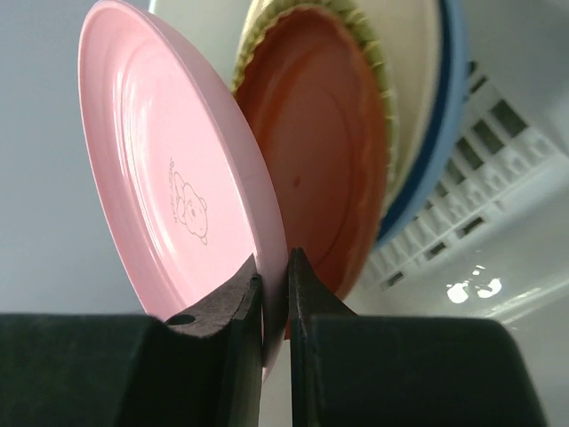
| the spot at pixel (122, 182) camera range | 9.6 inches |
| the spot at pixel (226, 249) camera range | 6.9 inches |
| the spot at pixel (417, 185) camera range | 6.4 inches |
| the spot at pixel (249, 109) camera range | 9.5 inches |
